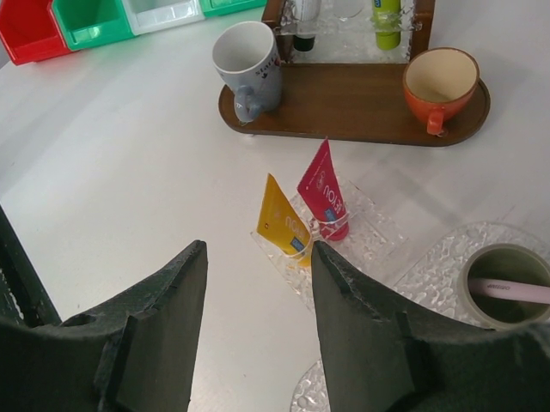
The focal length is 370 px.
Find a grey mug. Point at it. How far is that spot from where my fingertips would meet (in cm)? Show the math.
Where the fingertips would meet: at (259, 248), depth ≈ 14.9 cm
Grey mug: at (238, 43), depth ≈ 39.9 cm
Ahead = object depth - fingertip depth = 39.9 - 14.9 = 25.0 cm
Right of the fingertips ≈ -2.6 cm
Down from the fingertips ≈ -19.3 cm
Straight-line distance = √(ahead² + right² + down²) = √(25.0² + (-2.6)² + (-19.3)²) = 31.7 cm
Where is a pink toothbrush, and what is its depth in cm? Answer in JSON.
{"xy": [511, 291], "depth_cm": 29.1}
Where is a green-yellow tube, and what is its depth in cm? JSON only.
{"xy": [382, 21], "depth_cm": 40.9}
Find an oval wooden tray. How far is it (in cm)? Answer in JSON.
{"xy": [342, 103], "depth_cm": 42.7}
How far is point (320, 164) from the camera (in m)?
0.274
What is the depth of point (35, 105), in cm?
62.6
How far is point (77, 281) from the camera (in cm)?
46.9
